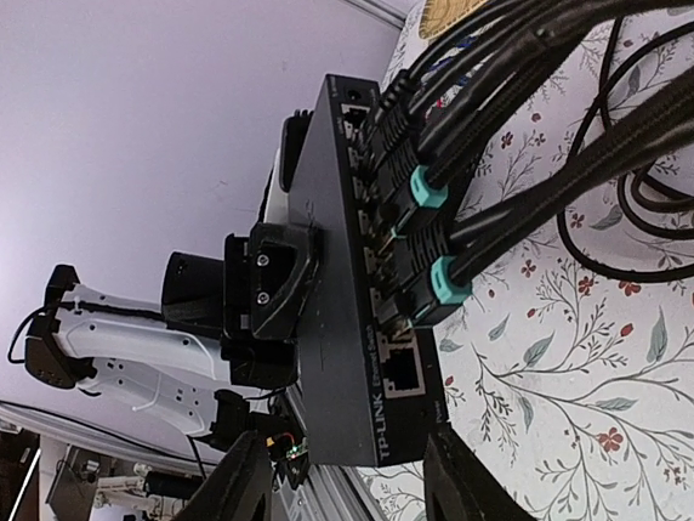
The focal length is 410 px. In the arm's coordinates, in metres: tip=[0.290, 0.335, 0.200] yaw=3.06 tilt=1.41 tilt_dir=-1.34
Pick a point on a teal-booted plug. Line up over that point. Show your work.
Teal-booted plug: at (449, 293)
Going straight down, the gripper lands at: (658, 446)
Offset right in the picture ≈ 0.034 m (as if seen from straight overhead; perspective puts the point's pixel left of the landing spot)
Offset up in the picture ≈ 0.029 m
Picture right, in the arm's axes = (cos(yaw), sin(yaw)) = (cos(3.06), sin(3.06)) = (-0.997, 0.082)
Picture up, in the arm's axes = (-sin(yaw), cos(yaw)) = (-0.082, -0.997)
Move = offset right * picture right + offset up * picture up = 0.034 * (-0.997, 0.082) + 0.029 * (-0.082, -0.997) = (-0.036, -0.026) m
Goal = tip + move = (0.290, 0.335) + (-0.036, -0.026) = (0.254, 0.309) m
Distance to move = sqrt((-0.036)^2 + (-0.026)^2) = 0.044 m
Lined up already (within 0.02 m)? 0.044 >= 0.02, so no
